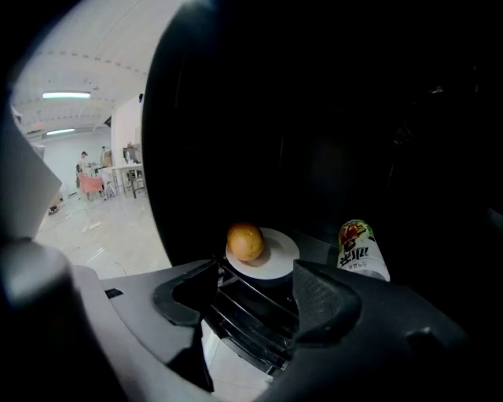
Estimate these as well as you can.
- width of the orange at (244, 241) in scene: 66 millimeters.
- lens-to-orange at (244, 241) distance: 190 millimeters.
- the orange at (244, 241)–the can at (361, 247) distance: 194 millimeters.
